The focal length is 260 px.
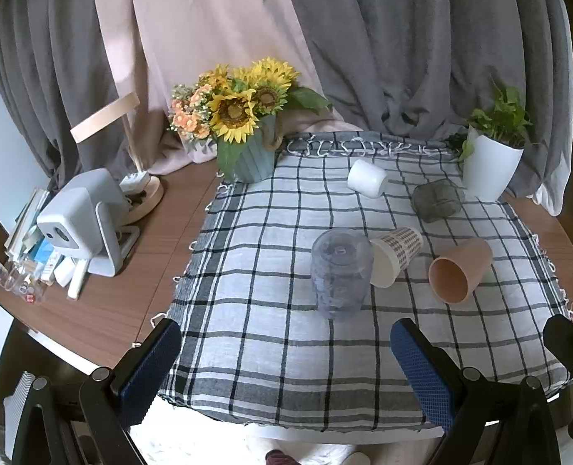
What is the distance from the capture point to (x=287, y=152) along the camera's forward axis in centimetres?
64.0

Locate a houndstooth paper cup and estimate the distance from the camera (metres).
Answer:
[397,257], 0.310 metres

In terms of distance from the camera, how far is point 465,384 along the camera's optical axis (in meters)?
0.055

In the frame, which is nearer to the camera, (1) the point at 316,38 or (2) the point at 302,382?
(2) the point at 302,382

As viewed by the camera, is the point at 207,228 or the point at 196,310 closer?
the point at 196,310

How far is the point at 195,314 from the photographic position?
349 mm

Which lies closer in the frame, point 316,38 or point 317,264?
point 317,264

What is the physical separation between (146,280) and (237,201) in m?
0.246

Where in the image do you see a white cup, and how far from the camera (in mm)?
(367, 179), 459 mm

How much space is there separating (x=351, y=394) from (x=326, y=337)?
0.083 m

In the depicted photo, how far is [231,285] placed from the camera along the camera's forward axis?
0.380m

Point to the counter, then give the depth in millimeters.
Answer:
[122, 298], 389 millimeters

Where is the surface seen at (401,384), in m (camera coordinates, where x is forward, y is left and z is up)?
(0.243, -0.139, -0.179)

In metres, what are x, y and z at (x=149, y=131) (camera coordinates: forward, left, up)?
(0.640, 0.405, 0.307)

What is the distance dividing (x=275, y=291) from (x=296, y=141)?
416 millimetres

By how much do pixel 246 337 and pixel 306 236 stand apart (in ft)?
0.643

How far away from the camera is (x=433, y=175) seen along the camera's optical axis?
20.69 inches

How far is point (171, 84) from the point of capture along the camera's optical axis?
499 mm

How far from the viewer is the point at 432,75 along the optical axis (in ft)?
1.322

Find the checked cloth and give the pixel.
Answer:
(272, 365)

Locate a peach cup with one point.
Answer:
[459,275]

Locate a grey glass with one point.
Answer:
(434, 201)

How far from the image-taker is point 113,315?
0.364m
